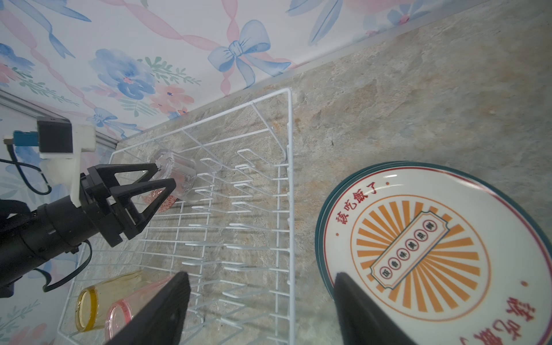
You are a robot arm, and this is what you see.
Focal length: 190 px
Check whether the distance from the camera to pixel (234, 209) exceeds 0.5 meters. Reply YES or NO. Answer: NO
Compute the depth of pixel (337, 101) in camera coordinates. (in metres) Answer: About 0.33 meters
Out of pixel (450, 155) and pixel (471, 229), which is closer in? Answer: Pixel (471, 229)
